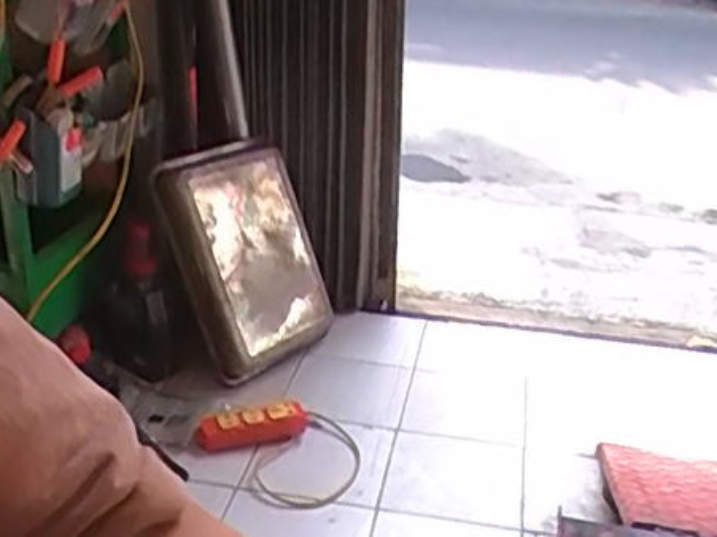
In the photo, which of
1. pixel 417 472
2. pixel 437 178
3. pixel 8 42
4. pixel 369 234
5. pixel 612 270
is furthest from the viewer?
pixel 437 178

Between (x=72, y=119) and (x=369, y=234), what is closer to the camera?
(x=72, y=119)

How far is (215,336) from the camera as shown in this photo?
4.698 ft

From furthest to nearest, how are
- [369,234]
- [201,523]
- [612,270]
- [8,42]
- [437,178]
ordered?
[437,178]
[612,270]
[369,234]
[8,42]
[201,523]

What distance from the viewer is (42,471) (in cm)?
26.8

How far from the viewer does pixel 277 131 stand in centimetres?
156.4

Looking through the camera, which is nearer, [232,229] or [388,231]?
[232,229]

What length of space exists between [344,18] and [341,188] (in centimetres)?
29.2

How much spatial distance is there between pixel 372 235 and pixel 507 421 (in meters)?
0.44

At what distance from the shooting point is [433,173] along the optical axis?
2806 millimetres

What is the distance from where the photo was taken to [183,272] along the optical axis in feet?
4.65

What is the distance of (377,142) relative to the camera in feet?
5.07

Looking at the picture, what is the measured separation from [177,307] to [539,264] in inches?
36.83

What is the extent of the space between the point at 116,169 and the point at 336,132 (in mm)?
370

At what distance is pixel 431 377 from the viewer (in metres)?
1.53

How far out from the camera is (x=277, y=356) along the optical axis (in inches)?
59.02

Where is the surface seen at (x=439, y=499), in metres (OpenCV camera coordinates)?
(0.112, 0.319, 1.237)

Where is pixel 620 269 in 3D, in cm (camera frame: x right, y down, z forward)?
(61.9, 0.2, 210.7)

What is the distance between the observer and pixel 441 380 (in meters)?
1.53

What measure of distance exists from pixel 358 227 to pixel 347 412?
37.5 centimetres

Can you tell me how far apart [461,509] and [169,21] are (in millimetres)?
870

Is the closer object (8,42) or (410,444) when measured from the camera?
(8,42)

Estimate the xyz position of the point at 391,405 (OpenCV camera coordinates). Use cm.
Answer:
(5.4, 22.1, 144.5)
